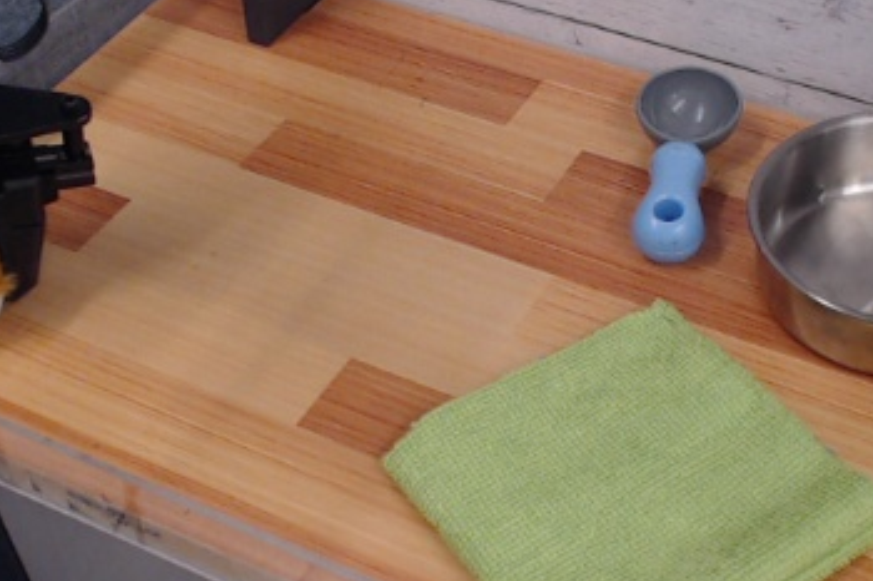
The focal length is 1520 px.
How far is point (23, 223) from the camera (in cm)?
46.2
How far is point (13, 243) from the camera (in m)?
0.467
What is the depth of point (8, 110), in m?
0.451
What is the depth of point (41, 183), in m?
0.455
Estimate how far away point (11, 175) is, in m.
0.453
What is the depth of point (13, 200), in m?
0.455
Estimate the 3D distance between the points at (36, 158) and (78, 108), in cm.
2.0
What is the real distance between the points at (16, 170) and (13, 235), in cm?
2.2
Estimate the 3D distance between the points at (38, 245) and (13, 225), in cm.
1.2
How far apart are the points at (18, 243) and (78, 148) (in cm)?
3.5
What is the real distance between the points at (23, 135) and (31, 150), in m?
0.010
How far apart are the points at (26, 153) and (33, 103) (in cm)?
1.5
